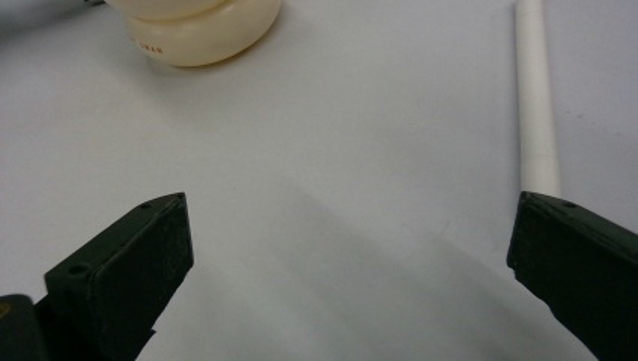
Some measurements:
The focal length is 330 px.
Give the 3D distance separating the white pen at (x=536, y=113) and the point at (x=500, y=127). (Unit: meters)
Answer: 0.015 m
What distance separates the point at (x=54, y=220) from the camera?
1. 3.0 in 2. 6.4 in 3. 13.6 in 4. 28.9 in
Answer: 2
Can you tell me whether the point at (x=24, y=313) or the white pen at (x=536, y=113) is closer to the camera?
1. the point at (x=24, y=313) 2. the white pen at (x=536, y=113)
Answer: 1
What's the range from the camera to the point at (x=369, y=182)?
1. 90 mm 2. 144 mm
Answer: 2
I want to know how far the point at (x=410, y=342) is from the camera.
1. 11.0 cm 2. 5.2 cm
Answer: 1
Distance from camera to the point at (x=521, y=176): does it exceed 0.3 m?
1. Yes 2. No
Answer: 2
